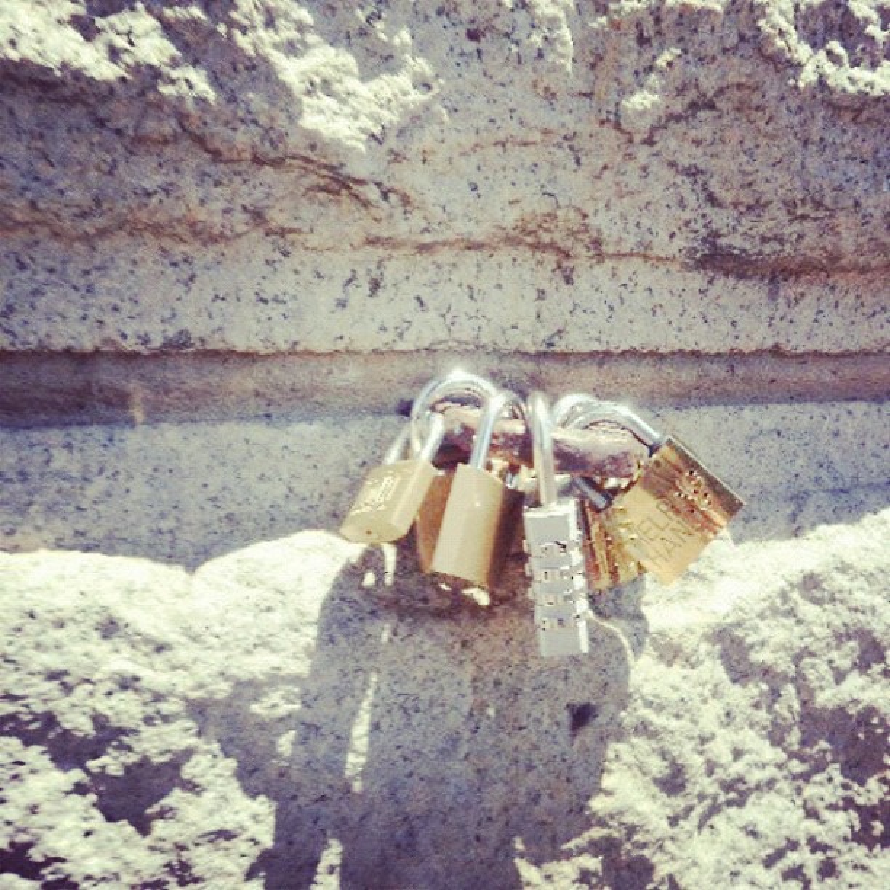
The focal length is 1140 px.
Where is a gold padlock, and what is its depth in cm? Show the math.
Location: (442, 477)
Endpoints: (421, 570), (455, 368)
Size in pixels = √((455 − 421)² + (570 − 368)²) = 205 px
Real size ≈ 6.3 cm
Depth = focal length × real size / size in pixels = 1140 × 6.3 / 205 = 35.0 cm
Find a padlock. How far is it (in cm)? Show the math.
Location: (554, 550)
Endpoints: (537, 393), (566, 655)
Size in pixels = √((566 − 537)² + (655 − 393)²) = 264 px
Real size ≈ 7.4 cm
Depth = focal length × real size / size in pixels = 1140 × 7.4 / 264 = 32.0 cm
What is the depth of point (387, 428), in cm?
36.3
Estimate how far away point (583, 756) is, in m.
0.344
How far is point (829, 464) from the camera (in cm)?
41.1
